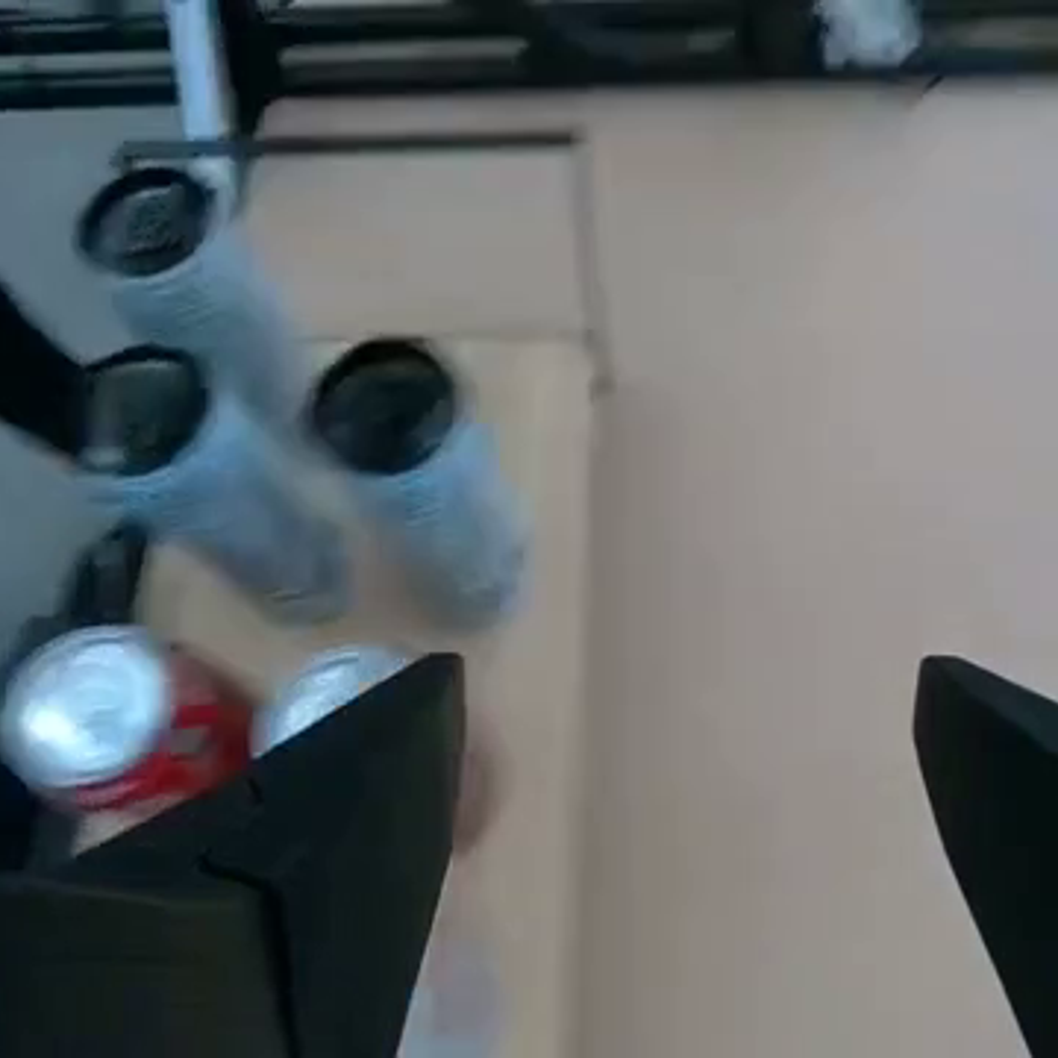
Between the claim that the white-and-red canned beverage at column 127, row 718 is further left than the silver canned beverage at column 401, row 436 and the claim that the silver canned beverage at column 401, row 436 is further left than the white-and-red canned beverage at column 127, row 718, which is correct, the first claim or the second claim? The first claim.
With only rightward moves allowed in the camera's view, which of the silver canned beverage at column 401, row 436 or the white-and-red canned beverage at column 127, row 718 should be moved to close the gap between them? The white-and-red canned beverage.
